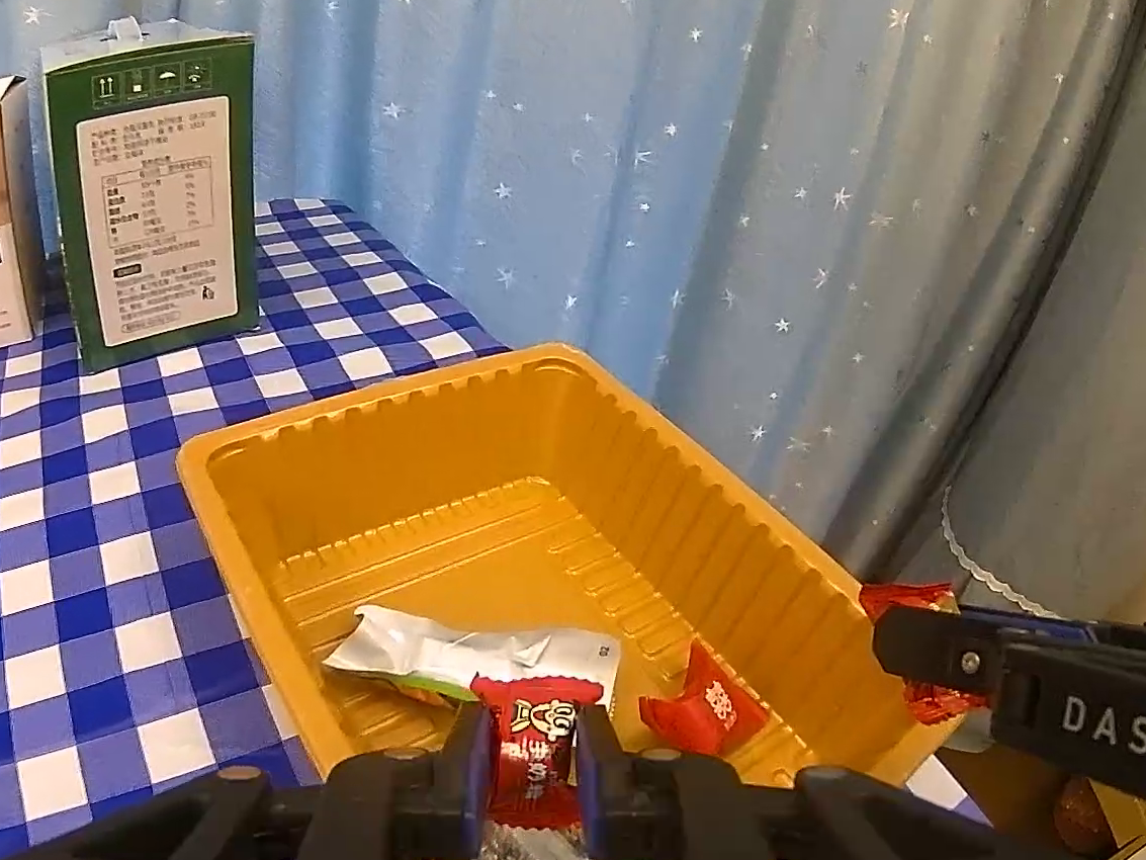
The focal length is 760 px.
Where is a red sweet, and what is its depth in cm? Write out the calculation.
Location: (537, 710)
Edge pixels: (535, 827), (537, 678)
Apparent span = √((537 − 535)² + (827 − 678)²) = 149 px
Actual span ≈ 3.1 cm
Depth = focal length × actual span / apparent span = 760 × 3.1 / 149 = 15.8 cm
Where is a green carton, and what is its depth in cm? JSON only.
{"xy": [150, 112], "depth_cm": 33.7}
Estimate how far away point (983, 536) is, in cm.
102.8
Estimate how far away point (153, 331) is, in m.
0.429
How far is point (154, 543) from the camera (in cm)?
33.2
